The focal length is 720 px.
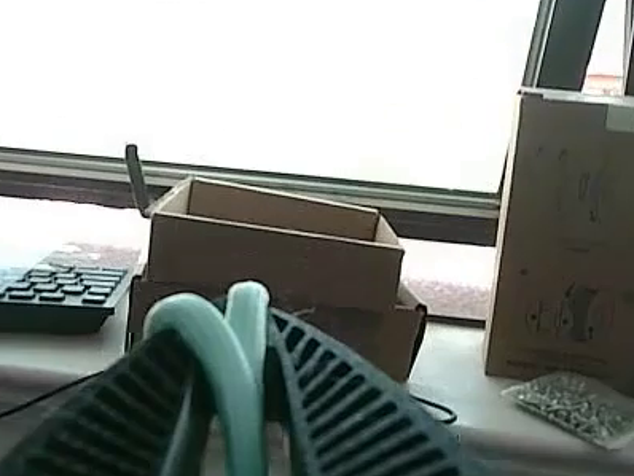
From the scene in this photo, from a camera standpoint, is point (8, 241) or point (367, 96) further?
point (367, 96)

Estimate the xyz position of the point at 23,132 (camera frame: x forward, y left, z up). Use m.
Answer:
(1.002, 0.415, 0.149)

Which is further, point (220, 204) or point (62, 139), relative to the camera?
point (62, 139)

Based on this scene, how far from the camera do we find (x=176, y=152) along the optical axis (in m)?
0.981

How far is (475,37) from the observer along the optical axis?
85.9cm

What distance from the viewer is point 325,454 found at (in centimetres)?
9.6

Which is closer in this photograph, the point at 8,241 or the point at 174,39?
the point at 8,241

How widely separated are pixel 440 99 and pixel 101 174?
0.473 m

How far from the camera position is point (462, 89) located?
891mm

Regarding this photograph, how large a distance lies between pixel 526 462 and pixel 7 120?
0.850 metres

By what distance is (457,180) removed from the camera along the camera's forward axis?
3.090 feet

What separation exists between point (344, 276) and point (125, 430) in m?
0.352

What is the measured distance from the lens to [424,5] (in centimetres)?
84.9

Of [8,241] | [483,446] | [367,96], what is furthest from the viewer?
[367,96]

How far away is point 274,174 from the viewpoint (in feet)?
3.238

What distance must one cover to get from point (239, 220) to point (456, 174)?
430 mm

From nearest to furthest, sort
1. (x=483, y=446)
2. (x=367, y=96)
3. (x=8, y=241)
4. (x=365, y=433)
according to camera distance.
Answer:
(x=365, y=433)
(x=483, y=446)
(x=8, y=241)
(x=367, y=96)

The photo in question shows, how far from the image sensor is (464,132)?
91.5 cm

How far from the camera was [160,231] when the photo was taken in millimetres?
438

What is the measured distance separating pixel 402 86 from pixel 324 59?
10.5 centimetres

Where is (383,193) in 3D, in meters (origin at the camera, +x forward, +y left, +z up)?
(0.959, -0.088, 0.060)

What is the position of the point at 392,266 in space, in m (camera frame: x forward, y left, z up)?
(0.446, -0.047, -0.018)

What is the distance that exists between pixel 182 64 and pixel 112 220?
0.226 meters
